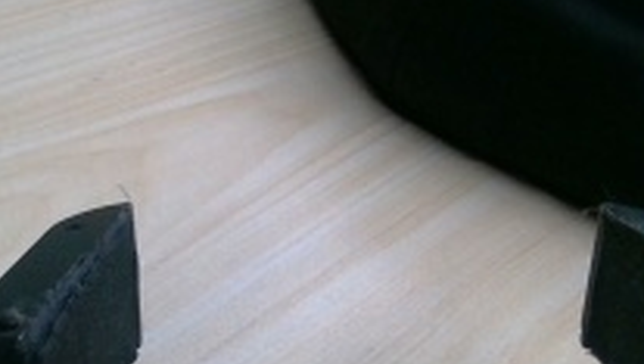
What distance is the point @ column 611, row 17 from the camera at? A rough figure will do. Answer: 19 cm.
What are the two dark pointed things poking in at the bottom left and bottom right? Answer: The gripper's fingers
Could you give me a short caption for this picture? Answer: An open gripper faces a pale wood-grain surface with a large black object at one side.
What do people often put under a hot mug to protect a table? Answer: A coaster
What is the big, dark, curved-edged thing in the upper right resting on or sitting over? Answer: It is on or just over a light surface with a wood-grain pattern.
